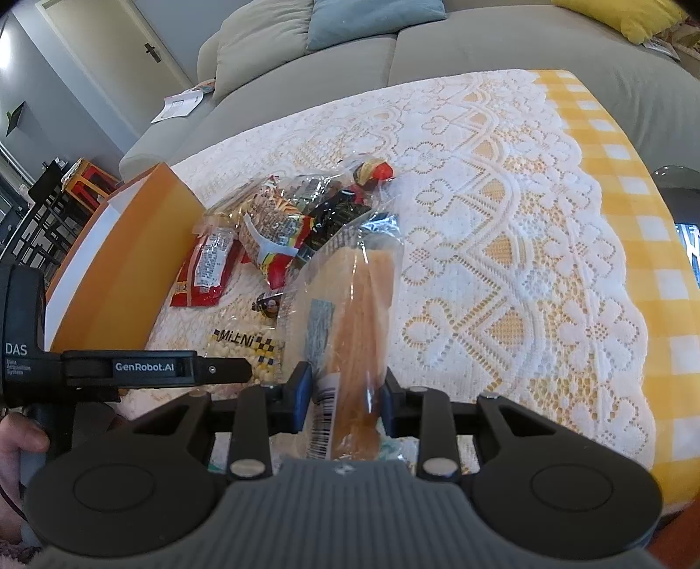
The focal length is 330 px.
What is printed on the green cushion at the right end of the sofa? That cushion is yellow, with no print visible
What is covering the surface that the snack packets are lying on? A white lace tablecloth
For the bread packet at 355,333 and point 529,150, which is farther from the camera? Point 529,150
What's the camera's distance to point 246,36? 34.2 in
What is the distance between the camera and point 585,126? 10.4 in
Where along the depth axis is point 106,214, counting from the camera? 18.5 in
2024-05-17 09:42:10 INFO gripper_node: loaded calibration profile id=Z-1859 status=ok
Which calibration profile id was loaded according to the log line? Z-1859
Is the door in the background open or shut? Shut
